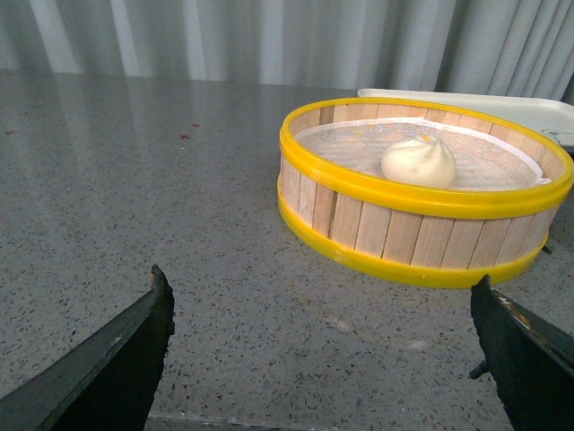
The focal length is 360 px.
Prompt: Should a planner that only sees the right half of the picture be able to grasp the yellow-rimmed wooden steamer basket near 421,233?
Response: yes

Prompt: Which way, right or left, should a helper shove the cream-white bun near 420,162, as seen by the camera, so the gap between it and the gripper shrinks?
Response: left

